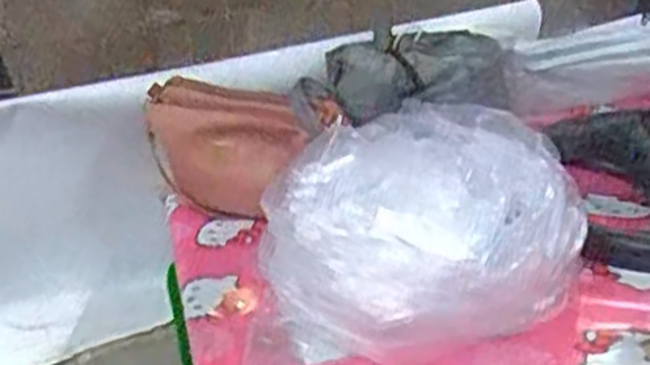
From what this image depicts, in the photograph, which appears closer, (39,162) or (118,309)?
(39,162)

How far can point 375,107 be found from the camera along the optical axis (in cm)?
90.5

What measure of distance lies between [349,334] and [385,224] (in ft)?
0.338

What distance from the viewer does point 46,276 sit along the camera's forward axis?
3.638ft

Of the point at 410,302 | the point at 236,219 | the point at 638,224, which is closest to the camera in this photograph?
the point at 410,302

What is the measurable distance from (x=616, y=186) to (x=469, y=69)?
22.1 cm

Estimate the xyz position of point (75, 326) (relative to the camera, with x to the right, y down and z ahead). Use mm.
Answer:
(-335, 194, 1147)

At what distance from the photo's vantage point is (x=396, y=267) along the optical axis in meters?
0.699

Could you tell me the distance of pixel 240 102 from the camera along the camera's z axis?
0.934 meters

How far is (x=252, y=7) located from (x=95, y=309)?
0.534 metres

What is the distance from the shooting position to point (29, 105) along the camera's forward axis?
3.243ft

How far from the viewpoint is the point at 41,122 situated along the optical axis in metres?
1.006

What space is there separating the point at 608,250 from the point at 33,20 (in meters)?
0.756

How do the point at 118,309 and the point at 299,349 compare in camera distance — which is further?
the point at 118,309

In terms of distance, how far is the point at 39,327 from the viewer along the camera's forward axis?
3.706 feet

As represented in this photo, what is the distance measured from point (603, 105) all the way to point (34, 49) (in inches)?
30.39

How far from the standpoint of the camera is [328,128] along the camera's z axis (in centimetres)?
89.2

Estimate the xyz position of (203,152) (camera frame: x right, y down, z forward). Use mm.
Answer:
(-139, -35, 992)

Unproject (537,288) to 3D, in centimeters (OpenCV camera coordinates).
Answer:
(17.8, 8.9, 73.7)

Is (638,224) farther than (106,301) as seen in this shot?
No

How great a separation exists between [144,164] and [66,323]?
10.34 inches

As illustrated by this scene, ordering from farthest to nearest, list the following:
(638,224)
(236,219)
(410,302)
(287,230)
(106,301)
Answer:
(106,301), (236,219), (638,224), (287,230), (410,302)

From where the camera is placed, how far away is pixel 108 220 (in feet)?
3.597
